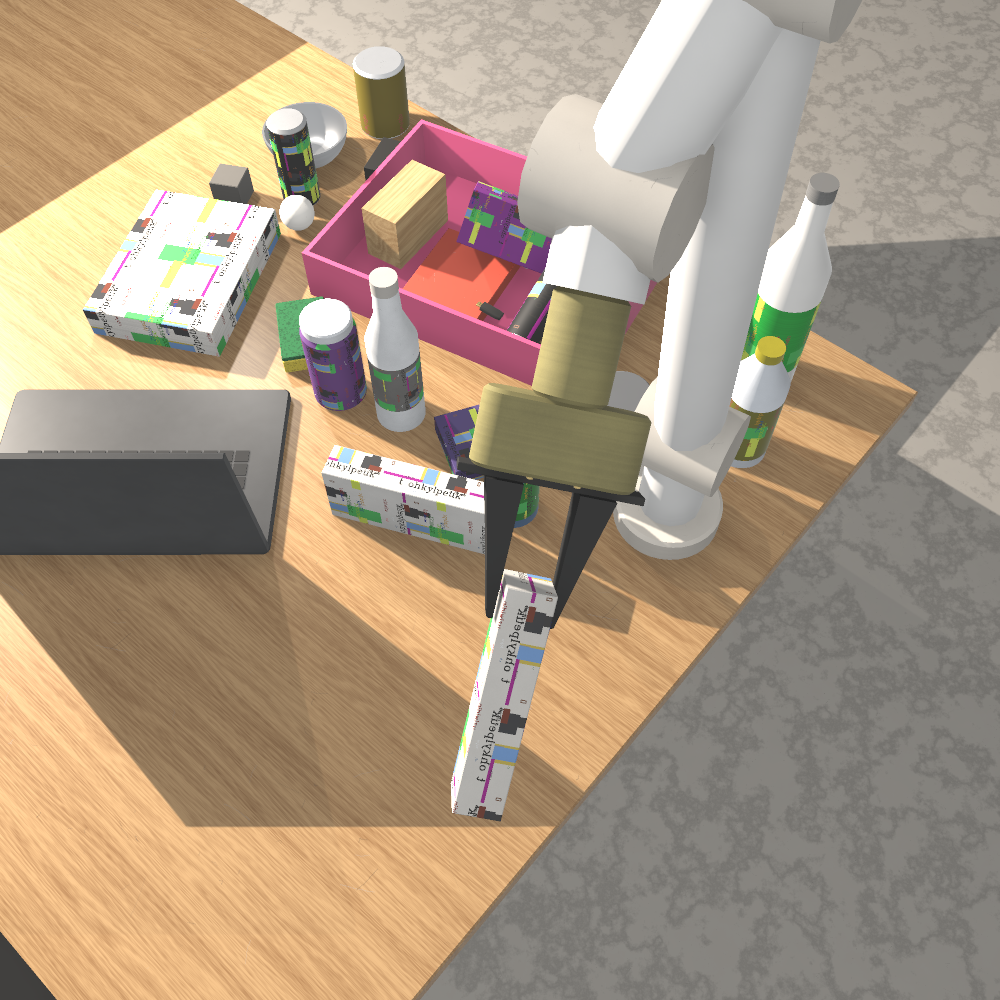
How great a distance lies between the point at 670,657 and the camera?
109.1 centimetres

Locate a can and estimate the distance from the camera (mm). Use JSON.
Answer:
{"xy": [293, 154], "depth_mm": 1379}

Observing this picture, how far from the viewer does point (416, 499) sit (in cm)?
110.2

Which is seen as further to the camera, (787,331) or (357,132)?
(357,132)

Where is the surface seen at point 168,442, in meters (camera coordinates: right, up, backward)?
(-0.396, 0.069, -1.229)

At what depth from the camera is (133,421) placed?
1.246m

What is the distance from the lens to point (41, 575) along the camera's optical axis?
45.10 inches

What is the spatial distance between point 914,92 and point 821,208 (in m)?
2.331

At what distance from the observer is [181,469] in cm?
98.2

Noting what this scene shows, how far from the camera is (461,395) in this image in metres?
1.282

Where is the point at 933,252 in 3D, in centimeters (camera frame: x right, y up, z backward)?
(112.3, 64.1, -266.3)

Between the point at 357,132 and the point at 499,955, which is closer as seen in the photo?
the point at 357,132

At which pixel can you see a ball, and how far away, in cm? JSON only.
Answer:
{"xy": [297, 212], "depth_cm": 140.2}

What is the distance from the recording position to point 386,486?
1.104 metres

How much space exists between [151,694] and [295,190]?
2.402 feet

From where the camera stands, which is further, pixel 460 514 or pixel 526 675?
pixel 460 514

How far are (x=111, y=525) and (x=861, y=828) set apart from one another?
1443 mm

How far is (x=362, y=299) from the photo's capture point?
52.17 inches

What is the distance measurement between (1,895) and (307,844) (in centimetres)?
28.6
